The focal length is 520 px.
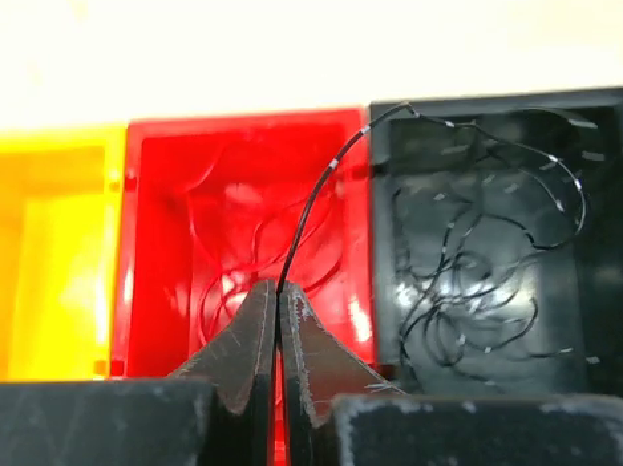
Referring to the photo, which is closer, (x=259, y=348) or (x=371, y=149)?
(x=259, y=348)

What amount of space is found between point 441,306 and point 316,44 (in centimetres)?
18.6

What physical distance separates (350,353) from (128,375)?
175 mm

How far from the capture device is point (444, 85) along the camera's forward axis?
0.329 metres

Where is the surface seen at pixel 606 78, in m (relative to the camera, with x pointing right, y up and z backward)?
(0.175, 0.092, -0.317)

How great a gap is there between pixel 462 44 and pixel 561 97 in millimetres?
113

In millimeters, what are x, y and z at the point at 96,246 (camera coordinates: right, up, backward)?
(-140, -9, -332)

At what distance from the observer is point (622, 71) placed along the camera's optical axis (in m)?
0.316

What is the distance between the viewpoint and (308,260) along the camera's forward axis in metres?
0.310

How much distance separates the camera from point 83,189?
0.331m

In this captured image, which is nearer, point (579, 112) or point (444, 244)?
point (579, 112)

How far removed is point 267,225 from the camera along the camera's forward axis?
0.319m

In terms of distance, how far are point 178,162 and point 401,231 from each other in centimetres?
13.3

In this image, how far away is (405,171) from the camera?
0.305 meters

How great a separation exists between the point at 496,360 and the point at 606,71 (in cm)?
18.5

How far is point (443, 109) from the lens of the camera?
0.798 ft

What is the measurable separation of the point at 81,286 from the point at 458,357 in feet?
0.767

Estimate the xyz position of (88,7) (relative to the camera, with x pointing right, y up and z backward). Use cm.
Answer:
(-16.6, 16.8, -37.8)

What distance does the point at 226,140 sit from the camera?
0.259 meters

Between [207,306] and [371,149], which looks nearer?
[371,149]

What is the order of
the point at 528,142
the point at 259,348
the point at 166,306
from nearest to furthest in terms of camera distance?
the point at 259,348 < the point at 528,142 < the point at 166,306

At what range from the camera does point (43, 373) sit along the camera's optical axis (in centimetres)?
31.9

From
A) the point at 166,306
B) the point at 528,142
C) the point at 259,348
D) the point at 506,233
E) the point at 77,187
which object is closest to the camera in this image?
the point at 259,348
